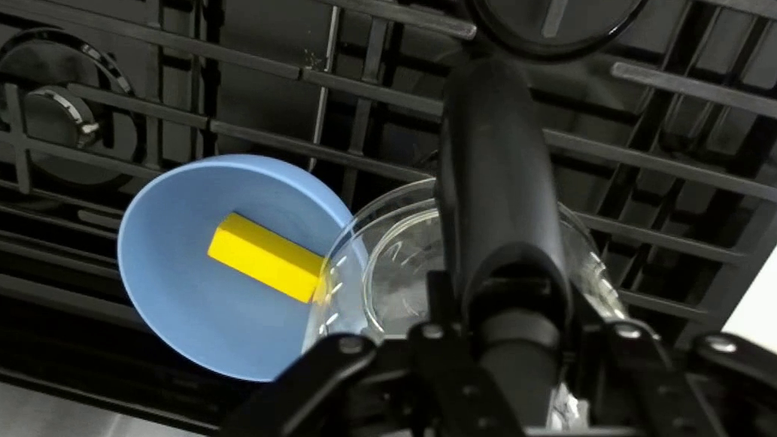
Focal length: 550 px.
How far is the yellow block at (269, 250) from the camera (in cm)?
40.4
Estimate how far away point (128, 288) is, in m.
0.370
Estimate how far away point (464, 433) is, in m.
0.086
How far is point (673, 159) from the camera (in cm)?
36.3
